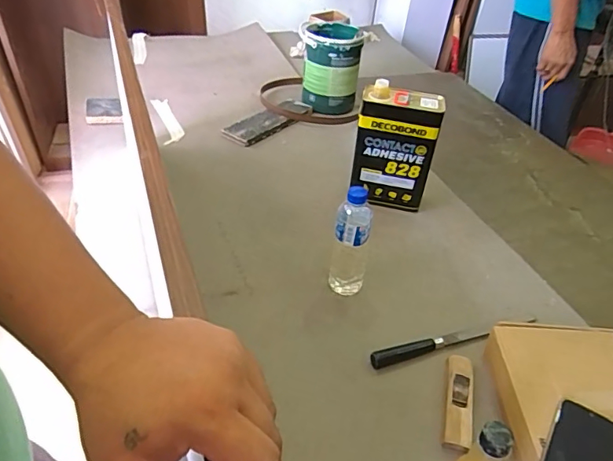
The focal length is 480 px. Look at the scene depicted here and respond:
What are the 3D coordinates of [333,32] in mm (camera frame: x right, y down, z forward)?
(81, -578, 1399)

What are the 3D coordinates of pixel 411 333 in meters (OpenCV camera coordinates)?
(0.169, 0.166, 0.756)

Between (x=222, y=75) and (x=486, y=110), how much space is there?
837mm

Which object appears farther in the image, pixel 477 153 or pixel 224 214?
pixel 477 153

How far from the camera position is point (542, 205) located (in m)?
1.08

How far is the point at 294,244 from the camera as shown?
924 millimetres

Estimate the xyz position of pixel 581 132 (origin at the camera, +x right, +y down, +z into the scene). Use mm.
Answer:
(1495, -532, 2530)

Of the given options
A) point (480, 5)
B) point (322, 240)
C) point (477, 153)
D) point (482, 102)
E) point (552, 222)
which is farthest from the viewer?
point (480, 5)

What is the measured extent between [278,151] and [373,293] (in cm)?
51.7

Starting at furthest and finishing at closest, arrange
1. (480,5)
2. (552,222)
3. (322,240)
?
(480,5)
(552,222)
(322,240)

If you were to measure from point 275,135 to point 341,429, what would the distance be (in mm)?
796

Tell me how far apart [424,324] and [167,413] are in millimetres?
607

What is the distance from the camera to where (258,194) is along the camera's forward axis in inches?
42.62

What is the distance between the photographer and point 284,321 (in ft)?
2.53

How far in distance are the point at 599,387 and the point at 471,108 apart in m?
1.03

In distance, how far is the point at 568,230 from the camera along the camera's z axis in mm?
1010

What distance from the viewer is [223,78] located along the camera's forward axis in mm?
1507

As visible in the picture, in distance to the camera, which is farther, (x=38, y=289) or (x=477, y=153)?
(x=477, y=153)

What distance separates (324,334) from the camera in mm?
757

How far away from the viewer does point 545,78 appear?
144.2cm

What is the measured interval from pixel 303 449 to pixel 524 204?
2.541 ft

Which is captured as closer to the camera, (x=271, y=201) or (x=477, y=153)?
(x=271, y=201)

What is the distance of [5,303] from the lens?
0.886ft
